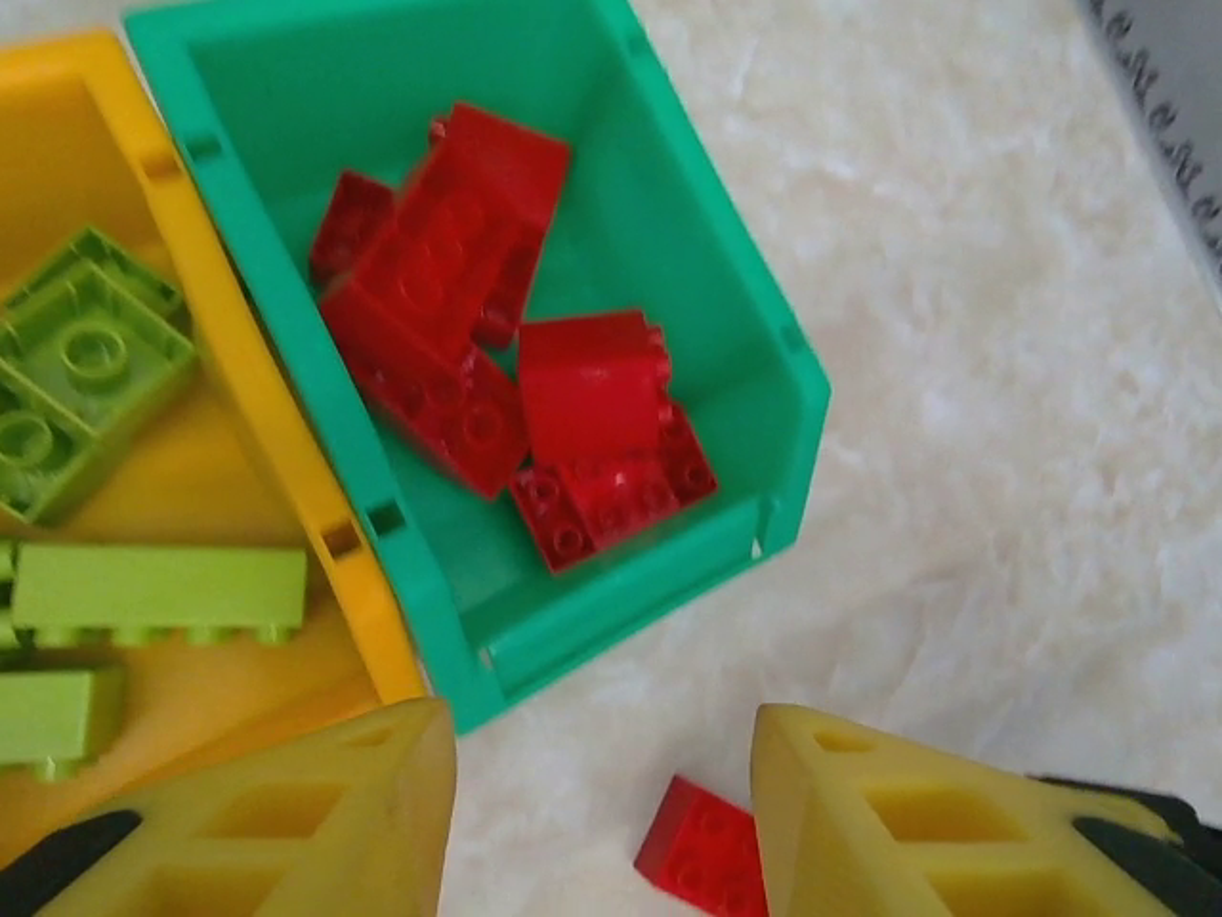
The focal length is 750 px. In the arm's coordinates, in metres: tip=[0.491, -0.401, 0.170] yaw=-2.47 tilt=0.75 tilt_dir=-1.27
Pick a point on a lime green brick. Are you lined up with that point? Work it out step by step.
Lime green brick: at (79, 591)
Spot straight below the gripper: (473, 692)
Gap right in the picture ≈ -0.092 m
Gap up in the picture ≈ 0.023 m
Picture right, in the arm's axes = (cos(yaw), sin(yaw)) = (cos(-2.47), sin(-2.47)) = (-0.783, -0.622)
Picture up, in the arm's axes = (-sin(yaw), cos(yaw)) = (0.622, -0.783)
Move = gap right · picture right + gap up · picture up = -0.092 · (-0.783, -0.622) + 0.023 · (0.622, -0.783) = (0.086, 0.039) m
Target = tip + move = (0.491, -0.401) + (0.086, 0.039) = (0.577, -0.362) m
Length of the move = √(0.086² + 0.039²) = 0.094 m
Lined up (within 0.02 m)? 0.094 ≥ 0.02, so no
